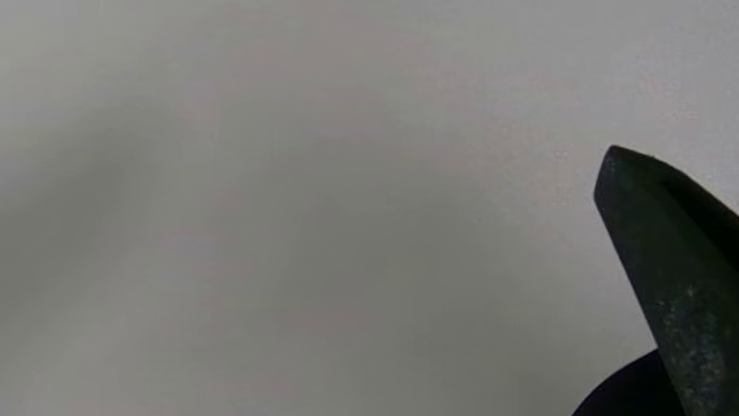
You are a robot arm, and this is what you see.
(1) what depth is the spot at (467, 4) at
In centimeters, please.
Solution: 24.1cm
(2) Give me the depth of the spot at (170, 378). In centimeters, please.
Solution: 22.1cm
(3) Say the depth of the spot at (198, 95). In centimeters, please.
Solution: 21.6cm
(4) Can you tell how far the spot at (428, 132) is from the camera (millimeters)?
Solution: 241mm
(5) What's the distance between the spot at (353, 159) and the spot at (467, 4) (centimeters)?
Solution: 5.4cm
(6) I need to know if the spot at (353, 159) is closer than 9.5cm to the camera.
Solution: no
